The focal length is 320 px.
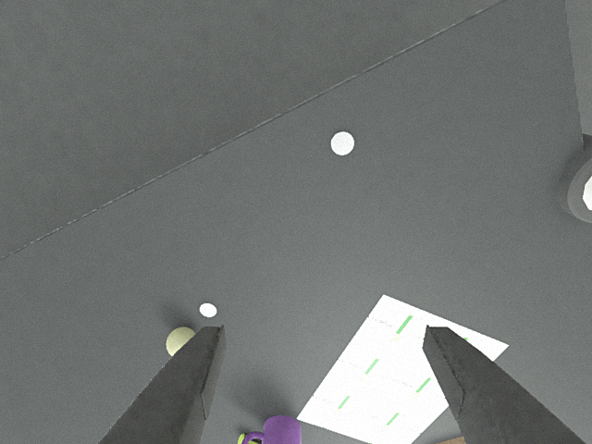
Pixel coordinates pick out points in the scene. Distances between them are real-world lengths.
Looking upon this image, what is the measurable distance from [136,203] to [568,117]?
1.641 ft

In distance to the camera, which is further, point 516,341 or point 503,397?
point 516,341

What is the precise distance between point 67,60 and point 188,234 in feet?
3.378

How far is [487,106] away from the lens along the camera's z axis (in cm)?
33.4

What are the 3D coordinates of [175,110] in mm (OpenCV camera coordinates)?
(-416, -384, 1091)

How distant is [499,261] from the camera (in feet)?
1.345

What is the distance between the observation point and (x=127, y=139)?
1.139 metres

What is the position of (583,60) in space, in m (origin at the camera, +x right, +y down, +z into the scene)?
(0.886, -0.498, 0.977)

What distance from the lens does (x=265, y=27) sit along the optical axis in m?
0.976

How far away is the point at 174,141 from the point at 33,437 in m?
0.881

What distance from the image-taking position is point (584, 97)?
1.019 m

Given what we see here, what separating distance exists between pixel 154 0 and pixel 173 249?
927 millimetres

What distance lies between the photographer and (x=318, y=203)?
387 mm

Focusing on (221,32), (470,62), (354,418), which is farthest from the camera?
(221,32)

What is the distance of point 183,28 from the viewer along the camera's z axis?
38.86 inches

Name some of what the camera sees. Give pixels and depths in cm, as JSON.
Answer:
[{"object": "coin", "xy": [342, 142], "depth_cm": 35.4}, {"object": "ball", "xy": [178, 339], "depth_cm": 44.6}]

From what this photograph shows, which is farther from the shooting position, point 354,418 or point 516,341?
point 354,418

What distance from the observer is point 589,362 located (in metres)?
0.474
